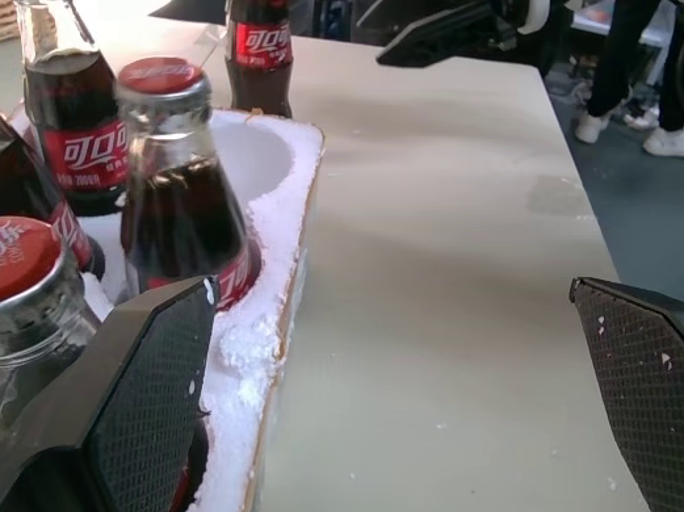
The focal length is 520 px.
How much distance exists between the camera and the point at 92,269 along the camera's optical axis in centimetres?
23.8

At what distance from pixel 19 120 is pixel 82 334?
196mm

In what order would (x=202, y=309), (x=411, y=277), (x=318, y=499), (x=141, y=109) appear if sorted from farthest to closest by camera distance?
(x=411, y=277)
(x=318, y=499)
(x=141, y=109)
(x=202, y=309)

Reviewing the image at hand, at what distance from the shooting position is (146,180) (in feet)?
0.596

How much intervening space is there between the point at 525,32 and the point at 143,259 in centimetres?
27.6

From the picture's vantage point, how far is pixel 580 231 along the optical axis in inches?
16.15

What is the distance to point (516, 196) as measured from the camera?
43.6cm

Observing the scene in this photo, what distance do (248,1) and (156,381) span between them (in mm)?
380

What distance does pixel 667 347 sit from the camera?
2.83 inches

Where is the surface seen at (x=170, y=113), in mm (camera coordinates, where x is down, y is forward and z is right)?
(-47, 171, -57)

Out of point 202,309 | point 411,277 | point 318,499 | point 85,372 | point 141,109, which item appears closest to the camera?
point 85,372

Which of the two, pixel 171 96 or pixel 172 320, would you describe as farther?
pixel 171 96

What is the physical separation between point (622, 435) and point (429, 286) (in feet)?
0.873

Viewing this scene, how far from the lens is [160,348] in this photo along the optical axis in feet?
0.248

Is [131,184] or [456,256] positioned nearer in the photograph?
[131,184]

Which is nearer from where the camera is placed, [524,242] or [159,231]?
[159,231]

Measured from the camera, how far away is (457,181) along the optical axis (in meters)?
0.444

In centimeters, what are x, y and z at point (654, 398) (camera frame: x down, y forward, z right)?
(2.1, 7.5, 4.6)

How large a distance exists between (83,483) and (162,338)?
0.023 m

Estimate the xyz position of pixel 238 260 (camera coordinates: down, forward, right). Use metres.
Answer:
(0.002, 0.213, -0.042)

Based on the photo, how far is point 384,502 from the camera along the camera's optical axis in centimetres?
24.7

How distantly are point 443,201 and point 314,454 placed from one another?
0.236 metres

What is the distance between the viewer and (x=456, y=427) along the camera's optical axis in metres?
0.277
